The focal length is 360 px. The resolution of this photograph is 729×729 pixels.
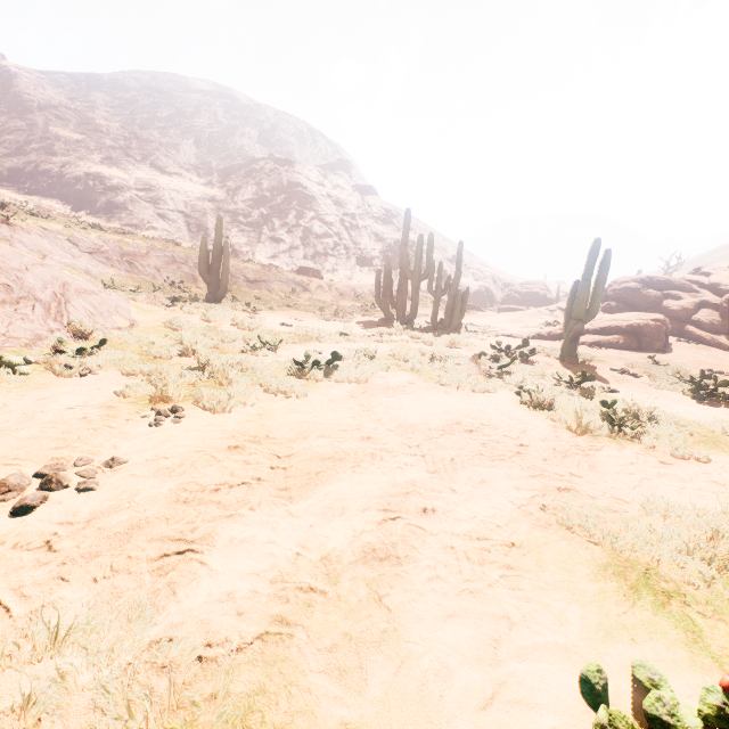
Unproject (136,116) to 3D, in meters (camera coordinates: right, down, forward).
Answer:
(-40.84, -44.31, 65.19)

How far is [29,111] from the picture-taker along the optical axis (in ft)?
178

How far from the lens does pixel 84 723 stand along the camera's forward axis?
4.30ft

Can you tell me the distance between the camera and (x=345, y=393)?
5824mm

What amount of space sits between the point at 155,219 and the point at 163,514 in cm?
4973

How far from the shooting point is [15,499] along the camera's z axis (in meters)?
2.52

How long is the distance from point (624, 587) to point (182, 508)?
9.54ft

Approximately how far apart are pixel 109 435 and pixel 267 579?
8.57 feet

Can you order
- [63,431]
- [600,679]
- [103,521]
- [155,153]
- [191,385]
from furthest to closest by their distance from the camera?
[155,153] → [191,385] → [63,431] → [103,521] → [600,679]

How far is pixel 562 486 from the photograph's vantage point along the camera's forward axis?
11.0ft

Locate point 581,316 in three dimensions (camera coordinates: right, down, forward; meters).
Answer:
(6.28, -1.40, 10.55)

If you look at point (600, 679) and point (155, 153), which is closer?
point (600, 679)

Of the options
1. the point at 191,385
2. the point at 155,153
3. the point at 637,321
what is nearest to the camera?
the point at 191,385

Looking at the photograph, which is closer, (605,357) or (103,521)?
(103,521)

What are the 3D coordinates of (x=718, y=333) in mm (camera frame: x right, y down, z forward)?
(16571, -1468, 17078)

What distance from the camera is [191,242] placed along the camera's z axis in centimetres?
4203

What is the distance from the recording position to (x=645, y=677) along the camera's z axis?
1.53 metres

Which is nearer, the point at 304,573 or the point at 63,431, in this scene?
the point at 304,573

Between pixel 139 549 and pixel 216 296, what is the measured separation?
55.5ft

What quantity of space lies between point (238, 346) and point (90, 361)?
10.4 feet

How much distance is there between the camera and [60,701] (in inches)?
52.2

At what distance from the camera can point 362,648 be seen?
5.57 feet

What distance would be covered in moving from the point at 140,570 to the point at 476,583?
191 cm
